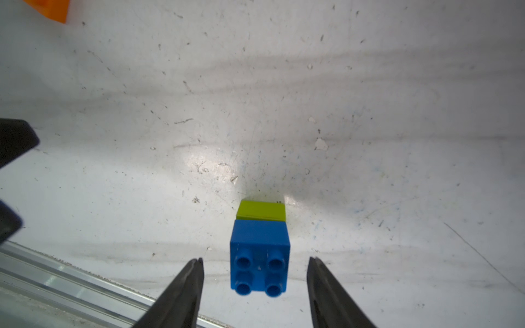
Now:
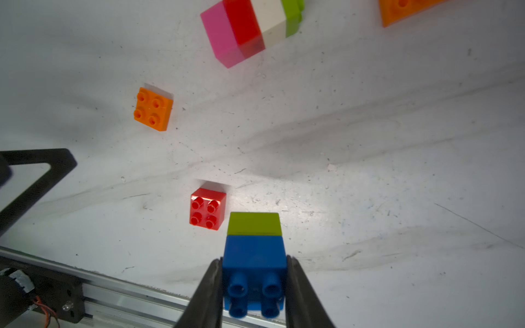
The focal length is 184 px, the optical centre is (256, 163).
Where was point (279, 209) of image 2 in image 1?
[234, 190]
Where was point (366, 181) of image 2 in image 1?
[364, 174]
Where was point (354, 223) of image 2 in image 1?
[333, 227]
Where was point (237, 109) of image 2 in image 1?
[188, 11]
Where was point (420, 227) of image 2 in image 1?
[414, 248]
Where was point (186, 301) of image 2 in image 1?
[98, 280]
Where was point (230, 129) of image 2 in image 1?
[173, 46]
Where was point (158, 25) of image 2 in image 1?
out of view
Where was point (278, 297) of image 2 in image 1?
on the gripper
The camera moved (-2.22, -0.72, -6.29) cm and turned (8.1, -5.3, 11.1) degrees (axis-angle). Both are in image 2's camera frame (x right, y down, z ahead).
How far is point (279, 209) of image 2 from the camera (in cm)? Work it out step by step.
In image 1: (234, 190)
Lens distortion: small
Without the rotation = (234, 190) rotated by (-8.1, 5.3, -11.1) degrees = (259, 219)
Disparity in x = 259 - 279 = -20 px
Pixels from centre = 259 - 256 = 3 px
Depth = (focal length * move right - pixels from centre * move ahead) / disparity = (184 * (-2.22) - 3 * (-6.29)) / (-20) = (-408.48 - (-18.87)) / (-20) = -389.61 / (-20) = 19.5 cm
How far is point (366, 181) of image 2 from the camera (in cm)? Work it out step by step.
In image 1: (364, 174)
Lens distortion: small
Without the rotation = (364, 174) rotated by (-8.1, 5.3, -11.1) degrees = (392, 177)
Disparity in x = 392 - 366 = 26 px
Pixels from centre = 392 - 256 = 136 px
Depth = (focal length * move right - pixels from centre * move ahead) / disparity = (184 * (-2.22) - 136 * (-6.29)) / 26 = (-408.48 - (-855.44)) / 26 = 446.96 / 26 = 17.2 cm
